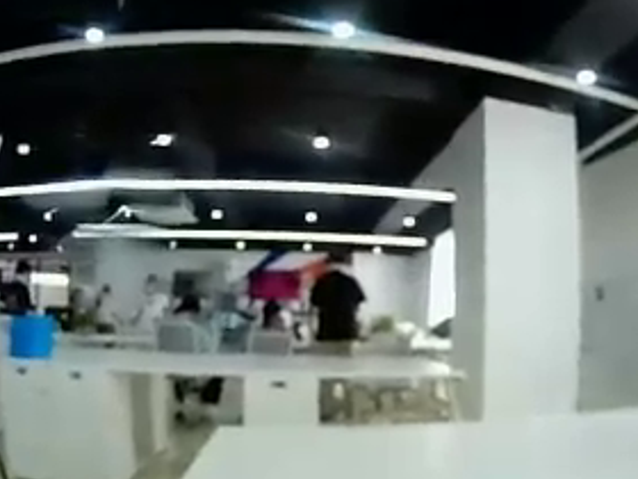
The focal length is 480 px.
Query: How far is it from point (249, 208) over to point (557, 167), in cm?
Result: 376.9 centimeters
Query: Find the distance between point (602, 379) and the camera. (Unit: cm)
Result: 301.6 centimeters
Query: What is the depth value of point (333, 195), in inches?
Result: 215.1 inches
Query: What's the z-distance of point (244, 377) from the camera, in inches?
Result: 95.8 inches
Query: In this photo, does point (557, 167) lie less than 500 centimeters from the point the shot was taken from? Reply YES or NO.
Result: YES
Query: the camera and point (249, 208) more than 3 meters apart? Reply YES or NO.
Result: YES
